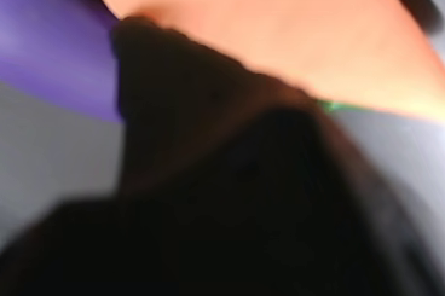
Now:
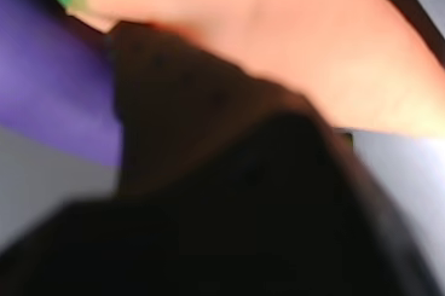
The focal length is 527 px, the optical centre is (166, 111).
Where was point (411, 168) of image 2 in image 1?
[413, 133]
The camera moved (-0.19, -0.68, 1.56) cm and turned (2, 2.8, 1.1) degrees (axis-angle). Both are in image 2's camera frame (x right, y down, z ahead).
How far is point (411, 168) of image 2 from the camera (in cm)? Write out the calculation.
In image 1: (413, 133)
Lens distortion: too large to triangulate
Depth ≈ 15.8 cm
